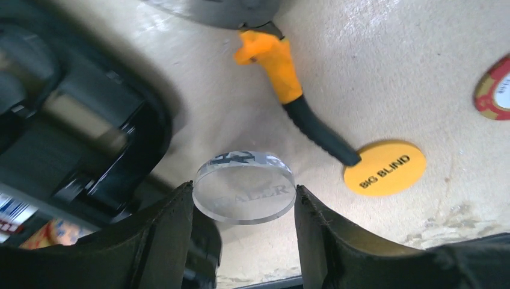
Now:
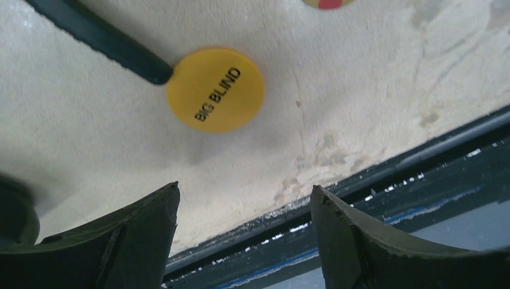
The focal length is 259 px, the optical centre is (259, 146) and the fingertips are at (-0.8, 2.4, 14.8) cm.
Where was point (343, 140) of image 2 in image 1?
[479, 209]
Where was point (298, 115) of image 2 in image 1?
[442, 188]
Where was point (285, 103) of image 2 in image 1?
[435, 179]
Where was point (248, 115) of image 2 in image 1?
[402, 187]
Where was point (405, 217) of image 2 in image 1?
out of view
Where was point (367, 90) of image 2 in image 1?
out of view
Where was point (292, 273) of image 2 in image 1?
out of view
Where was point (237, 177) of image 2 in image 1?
[369, 227]
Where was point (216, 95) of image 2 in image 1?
[383, 171]
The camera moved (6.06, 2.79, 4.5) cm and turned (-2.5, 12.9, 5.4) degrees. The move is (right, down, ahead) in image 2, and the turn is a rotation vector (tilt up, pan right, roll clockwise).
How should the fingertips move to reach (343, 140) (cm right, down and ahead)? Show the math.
Same point in image 1: (479, 209)
Lens distortion: small
Corrected for the turn = (479, 209) rotated by (2.5, -12.9, -5.4) degrees = (396, 174)
Disparity in x = 396 - 343 = 53 px
Pixels from centre = 396 - 259 = 137 px
Depth = (focal length * move right - pixels from centre * move ahead) / disparity = (259 * 6.06 - 137 * 4.5) / 53 = (1569.54 - 616.5) / 53 = 953.04 / 53 = 18.0 cm
Right of the camera = (x - centre x) * depth / focal length = (343 - 259) * 18.0 / 259 = 5.8 cm
Down from the camera = (y - centre y) * depth / focal length = (140 - 146) * 18.0 / 259 = -0.4 cm
From the fingertips = (right, down, depth) - fingertips = (5.8, -0.4, 18.0) - (-0.8, 2.4, 14.8) = (6.6, -2.8, 3.2) cm
Between the fingers? no
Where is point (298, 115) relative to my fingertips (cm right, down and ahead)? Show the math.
Same point in image 1: (442, 188)
Lens distortion: small
Corrected for the turn = (442, 188) rotated by (2.5, -12.9, -5.4) degrees = (367, 159)
Disparity in x = 367 - 298 = 69 px
Pixels from centre = 367 - 259 = 108 px
Depth = (focal length * move right - pixels from centre * move ahead) / disparity = (259 * 6.06 - 108 * 4.5) / 69 = (1569.54 - 486) / 69 = 1083.54 / 69 = 15.7 cm
Right of the camera = (x - centre x) * depth / focal length = (298 - 259) * 15.7 / 259 = 2.4 cm
Down from the camera = (y - centre y) * depth / focal length = (115 - 146) * 15.7 / 259 = -1.9 cm
From the fingertips = (right, down, depth) - fingertips = (2.4, -1.9, 15.7) - (-0.8, 2.4, 14.8) = (3.2, -4.3, 0.9) cm
Between the fingers? no
